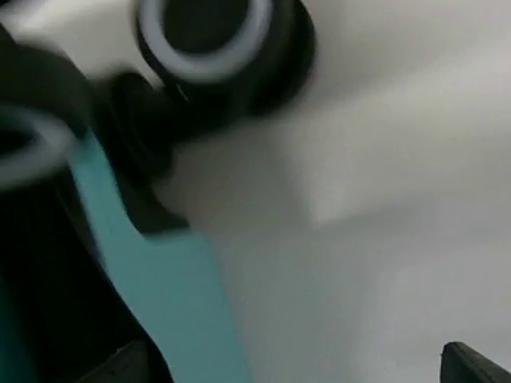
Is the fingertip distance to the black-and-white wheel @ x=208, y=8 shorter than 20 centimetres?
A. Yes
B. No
A. Yes
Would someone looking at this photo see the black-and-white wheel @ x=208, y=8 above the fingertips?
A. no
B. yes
B. yes
